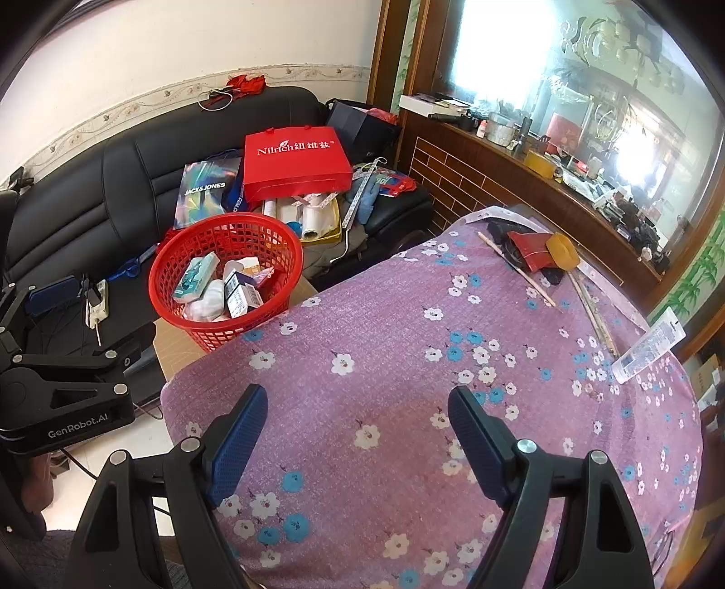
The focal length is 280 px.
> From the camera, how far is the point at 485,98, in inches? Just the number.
31.1
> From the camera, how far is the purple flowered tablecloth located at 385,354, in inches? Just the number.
11.9
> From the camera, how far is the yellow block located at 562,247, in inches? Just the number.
15.3
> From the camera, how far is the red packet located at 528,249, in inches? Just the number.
15.7
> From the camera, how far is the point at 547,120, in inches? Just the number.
51.8
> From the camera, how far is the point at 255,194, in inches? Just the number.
30.7
